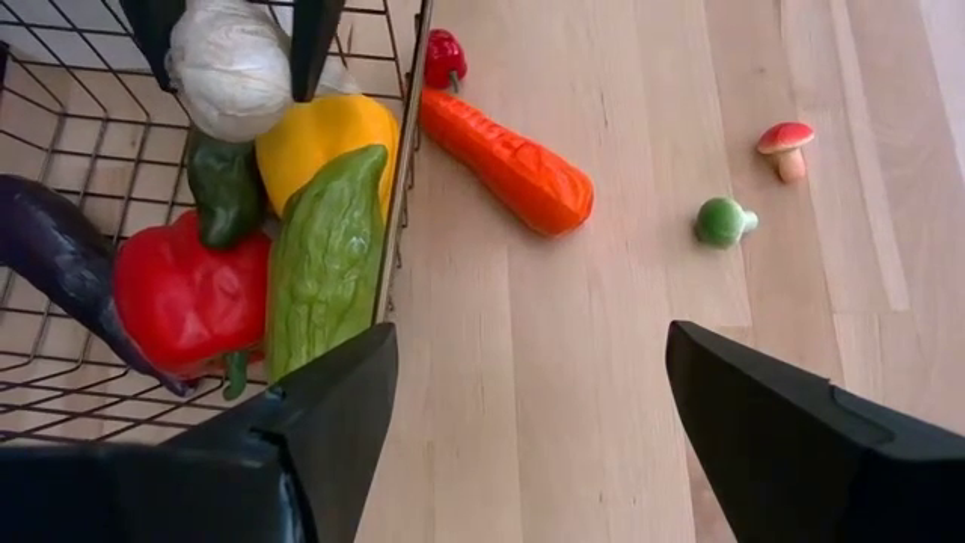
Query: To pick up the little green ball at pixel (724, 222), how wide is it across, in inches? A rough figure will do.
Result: 1in.
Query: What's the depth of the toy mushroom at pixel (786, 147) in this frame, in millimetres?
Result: 287mm.
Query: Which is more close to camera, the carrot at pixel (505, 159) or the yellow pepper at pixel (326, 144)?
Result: The yellow pepper.
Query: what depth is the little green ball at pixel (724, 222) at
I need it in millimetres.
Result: 274mm.
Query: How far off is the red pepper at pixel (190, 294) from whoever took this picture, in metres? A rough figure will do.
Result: 0.22m.
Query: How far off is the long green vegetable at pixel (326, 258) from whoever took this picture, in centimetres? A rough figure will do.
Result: 21cm.
